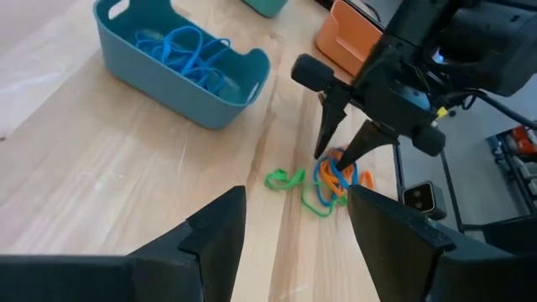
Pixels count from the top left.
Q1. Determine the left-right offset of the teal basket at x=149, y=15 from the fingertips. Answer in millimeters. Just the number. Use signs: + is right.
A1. -141

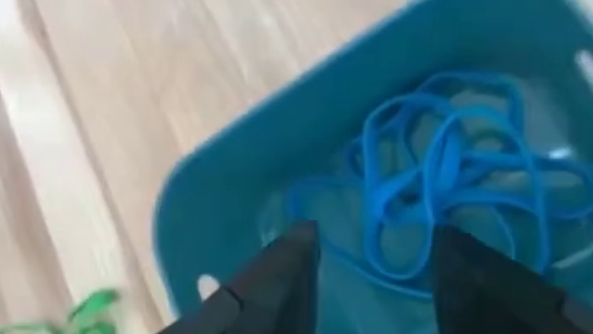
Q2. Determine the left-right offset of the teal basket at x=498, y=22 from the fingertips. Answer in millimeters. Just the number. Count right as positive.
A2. 44

